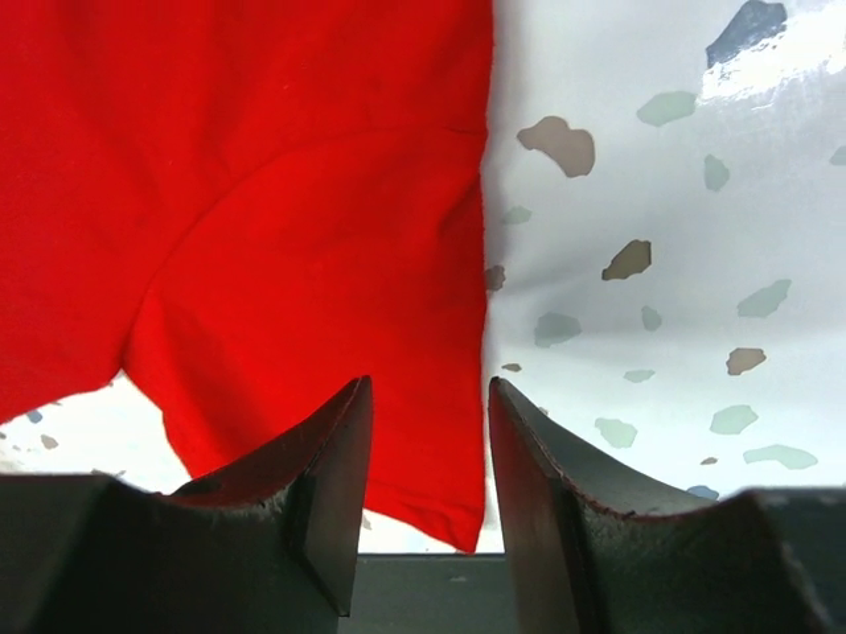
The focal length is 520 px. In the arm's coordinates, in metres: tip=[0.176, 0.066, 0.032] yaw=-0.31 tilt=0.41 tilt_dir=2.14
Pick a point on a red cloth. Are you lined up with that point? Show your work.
Red cloth: at (242, 198)
Where the gripper would land: (452, 339)
Error right in the picture ≈ -0.068 m
Error up in the picture ≈ 0.040 m
Picture right, in the arm's axes = (cos(yaw), sin(yaw)) = (cos(-0.31), sin(-0.31)) = (0.952, -0.305)
Picture up, in the arm's axes = (-sin(yaw), cos(yaw)) = (0.305, 0.952)
Move = error right * picture right + error up * picture up = -0.068 * (0.952, -0.305) + 0.040 * (0.305, 0.952) = (-0.053, 0.059) m
Target = tip + move = (0.176, 0.066) + (-0.053, 0.059) = (0.123, 0.125) m
Distance to move = sqrt((-0.053)^2 + 0.059^2) = 0.079 m
Lined up (within 0.02 m)? 0.079 >= 0.02, so no
